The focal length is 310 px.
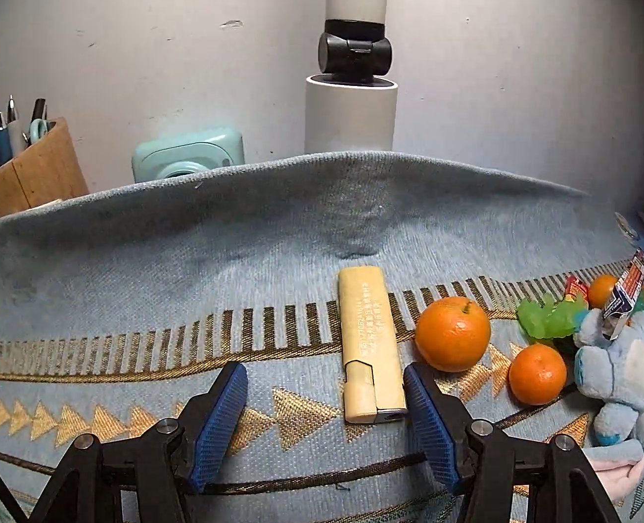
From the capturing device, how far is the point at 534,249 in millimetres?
216

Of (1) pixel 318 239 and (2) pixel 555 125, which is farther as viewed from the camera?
(2) pixel 555 125

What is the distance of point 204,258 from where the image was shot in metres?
0.16

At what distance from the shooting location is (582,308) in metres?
0.13

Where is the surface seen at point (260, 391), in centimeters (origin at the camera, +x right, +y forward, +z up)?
(-2.7, 12.1, -5.6)

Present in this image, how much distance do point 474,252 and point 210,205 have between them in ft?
0.56

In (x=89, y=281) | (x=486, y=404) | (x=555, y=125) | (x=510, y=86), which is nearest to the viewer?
(x=486, y=404)

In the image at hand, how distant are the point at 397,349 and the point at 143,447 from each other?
0.10 metres

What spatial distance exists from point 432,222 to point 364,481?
0.523 feet

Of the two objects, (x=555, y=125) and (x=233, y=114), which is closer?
(x=233, y=114)

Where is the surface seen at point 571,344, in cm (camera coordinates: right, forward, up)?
(15.4, 13.5, -4.7)

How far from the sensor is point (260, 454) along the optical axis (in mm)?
110

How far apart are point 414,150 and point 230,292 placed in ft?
0.59

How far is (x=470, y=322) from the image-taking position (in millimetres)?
111

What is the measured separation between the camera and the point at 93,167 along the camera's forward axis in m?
0.18

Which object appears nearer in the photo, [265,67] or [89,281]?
[89,281]

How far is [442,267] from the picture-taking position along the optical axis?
0.17 m

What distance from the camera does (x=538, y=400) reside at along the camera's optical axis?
11.2cm

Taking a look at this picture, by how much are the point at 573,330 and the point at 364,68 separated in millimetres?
179

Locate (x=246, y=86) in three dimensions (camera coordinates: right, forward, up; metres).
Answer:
(-0.051, 0.181, 0.122)

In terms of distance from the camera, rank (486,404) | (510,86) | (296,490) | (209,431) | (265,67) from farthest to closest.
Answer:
(510,86)
(265,67)
(486,404)
(296,490)
(209,431)

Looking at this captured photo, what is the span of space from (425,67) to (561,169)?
20.6cm

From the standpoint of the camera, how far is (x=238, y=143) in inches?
7.43
